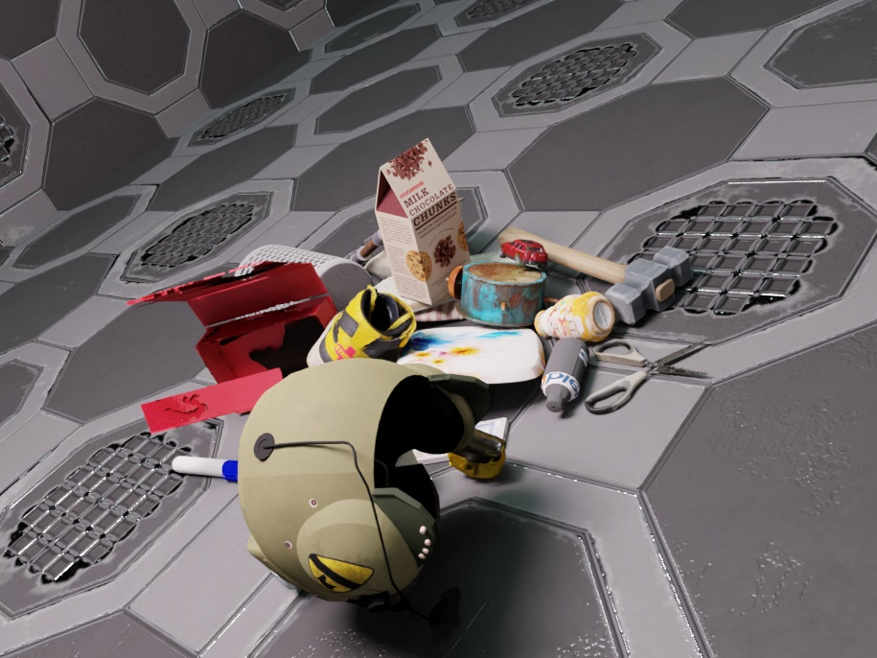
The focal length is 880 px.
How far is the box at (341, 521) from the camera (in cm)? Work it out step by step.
Edges: (249, 519), (434, 519)
Real size across the view ≈ 20.8 cm
Size in pixels = 434 - 249 = 185 px
Depth = focal length * real size / size in pixels = 880 * 20.8 / 185 = 98.9 cm
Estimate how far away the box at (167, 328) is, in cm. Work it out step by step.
Edges: (264, 193), (69, 416)
Real size across the view ≈ 40.1 cm
Size in pixels = sqrt((264 - 69)^2 + (416 - 193)^2) = 296 px
Depth = focal length * real size / size in pixels = 880 * 40.1 / 296 = 119.2 cm
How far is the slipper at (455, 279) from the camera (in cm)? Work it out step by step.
Edges: (410, 305), (551, 298)
Real size across the view ≈ 21.2 cm
Size in pixels = sqrt((551 - 410)^2 + (305 - 298)^2) = 141 px
Depth = focal length * real size / size in pixels = 880 * 21.2 / 141 = 132.3 cm
